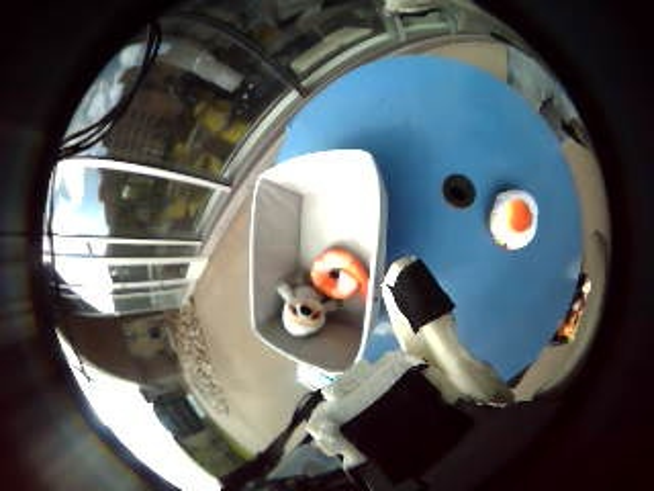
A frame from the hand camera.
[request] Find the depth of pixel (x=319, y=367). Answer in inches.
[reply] 8.5 in.
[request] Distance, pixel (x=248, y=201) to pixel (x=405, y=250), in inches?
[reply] 74.4 in.
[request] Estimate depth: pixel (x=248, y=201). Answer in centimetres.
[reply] 173.7 cm.
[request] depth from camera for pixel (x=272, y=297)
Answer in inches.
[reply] 13.3 in.
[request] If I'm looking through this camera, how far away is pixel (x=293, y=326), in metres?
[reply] 0.275 m.
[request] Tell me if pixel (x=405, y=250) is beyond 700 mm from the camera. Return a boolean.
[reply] False
